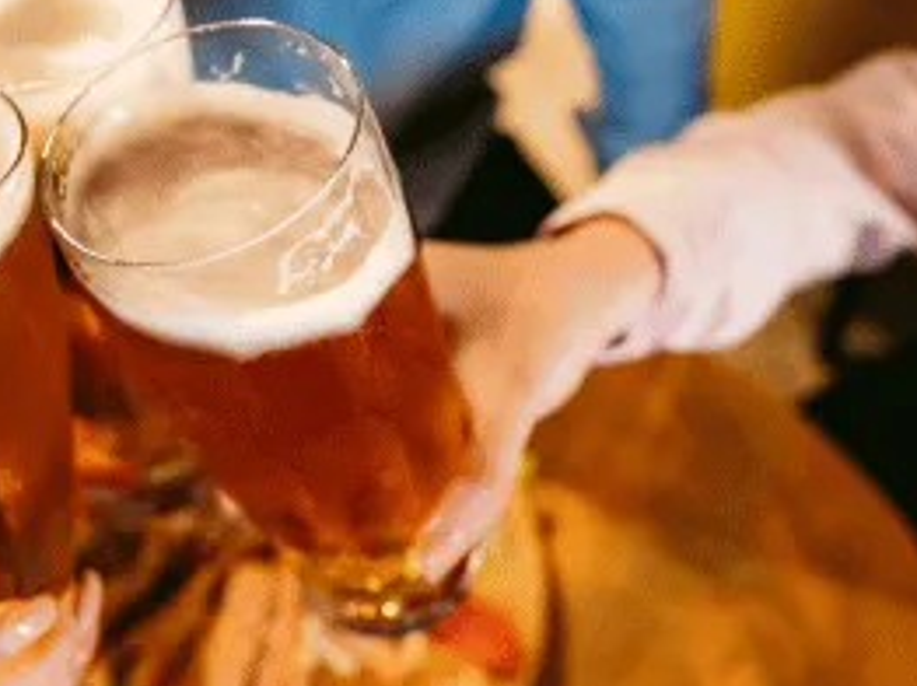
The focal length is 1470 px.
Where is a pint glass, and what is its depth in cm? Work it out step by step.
Pixel: (274, 302)
Opposite edges: (155, 50), (421, 624)
Size in pixels = sqrt((421 - 155)^2 + (624 - 50)^2) = 633 px
Physical size: about 14.9 cm
Distance = focal length * physical size / size in pixels = 1470 * 14.9 / 633 = 34.6 cm
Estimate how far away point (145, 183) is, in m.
0.35
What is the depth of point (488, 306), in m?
0.44
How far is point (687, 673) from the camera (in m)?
0.47
